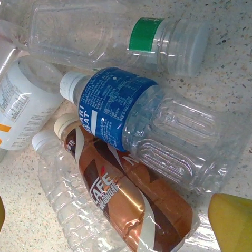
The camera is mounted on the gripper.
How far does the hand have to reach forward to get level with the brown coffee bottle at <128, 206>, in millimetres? 45mm
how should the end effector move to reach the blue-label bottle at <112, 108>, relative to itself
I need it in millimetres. 6mm to the right, 18mm up, 75mm forward
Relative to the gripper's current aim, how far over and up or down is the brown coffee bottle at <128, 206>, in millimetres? 18mm to the right, 48mm down
